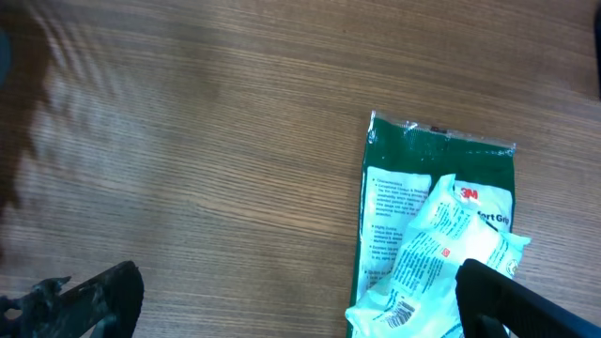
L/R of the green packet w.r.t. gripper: Right
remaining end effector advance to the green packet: 16 centimetres
